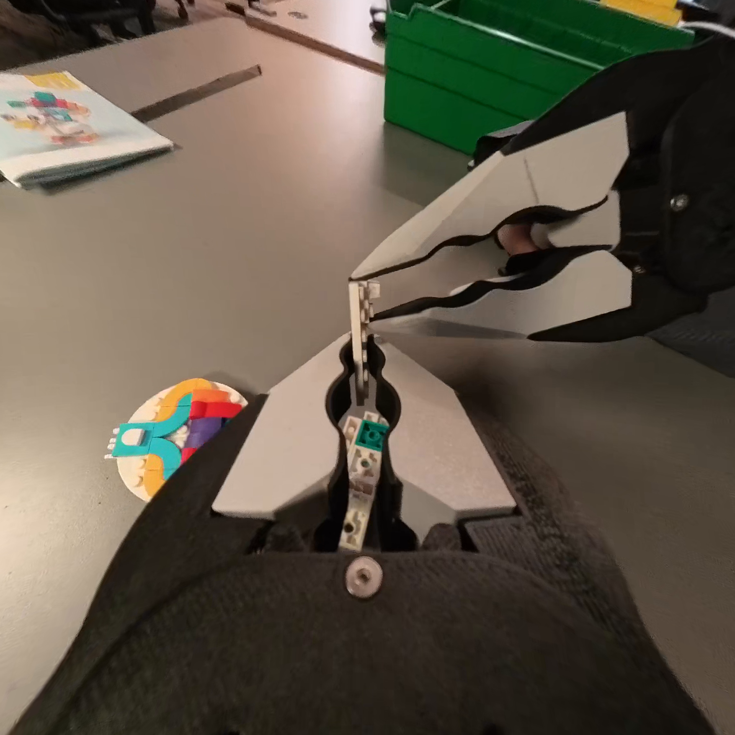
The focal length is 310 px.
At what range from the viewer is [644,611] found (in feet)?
0.492

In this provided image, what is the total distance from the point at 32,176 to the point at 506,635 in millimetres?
384

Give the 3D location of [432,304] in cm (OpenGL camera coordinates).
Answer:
(2.5, 2.4, -11.7)

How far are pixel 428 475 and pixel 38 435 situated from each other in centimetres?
20.3

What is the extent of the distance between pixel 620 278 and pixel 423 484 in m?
0.113

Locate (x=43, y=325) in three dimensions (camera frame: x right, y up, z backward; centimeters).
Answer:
(-19.9, 2.6, -18.9)

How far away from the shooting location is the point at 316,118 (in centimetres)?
36.6

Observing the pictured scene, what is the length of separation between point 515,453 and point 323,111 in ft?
1.502

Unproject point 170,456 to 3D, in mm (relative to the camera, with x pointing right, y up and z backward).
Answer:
(-95, -43, -149)

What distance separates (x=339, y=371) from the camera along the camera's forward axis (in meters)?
0.105

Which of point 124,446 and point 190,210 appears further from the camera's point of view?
point 190,210

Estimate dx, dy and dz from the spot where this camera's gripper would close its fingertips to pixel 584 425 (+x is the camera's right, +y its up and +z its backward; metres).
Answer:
(0.140, -0.053, -0.047)

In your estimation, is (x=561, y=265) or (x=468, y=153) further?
(x=468, y=153)

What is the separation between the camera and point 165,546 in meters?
0.058

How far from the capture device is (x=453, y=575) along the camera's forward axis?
0.051 metres

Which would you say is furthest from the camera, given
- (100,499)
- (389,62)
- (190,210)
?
(389,62)

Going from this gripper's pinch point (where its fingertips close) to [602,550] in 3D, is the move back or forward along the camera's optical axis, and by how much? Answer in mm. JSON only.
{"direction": "back", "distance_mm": 95}

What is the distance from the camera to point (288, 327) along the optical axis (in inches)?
8.31

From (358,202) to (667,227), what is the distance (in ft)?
0.791

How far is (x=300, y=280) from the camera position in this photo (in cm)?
23.5

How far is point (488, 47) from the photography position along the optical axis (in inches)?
11.05

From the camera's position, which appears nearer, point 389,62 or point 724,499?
point 724,499

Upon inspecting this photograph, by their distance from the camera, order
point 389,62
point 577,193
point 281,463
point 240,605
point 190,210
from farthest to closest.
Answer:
point 389,62 > point 190,210 > point 577,193 > point 281,463 > point 240,605

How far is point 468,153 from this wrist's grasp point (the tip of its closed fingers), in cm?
33.9

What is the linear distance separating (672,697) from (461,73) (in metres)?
0.430

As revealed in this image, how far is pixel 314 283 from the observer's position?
0.234 meters

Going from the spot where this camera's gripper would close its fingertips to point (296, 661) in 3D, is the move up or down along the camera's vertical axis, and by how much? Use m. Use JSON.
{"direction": "down", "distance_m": 0.055}
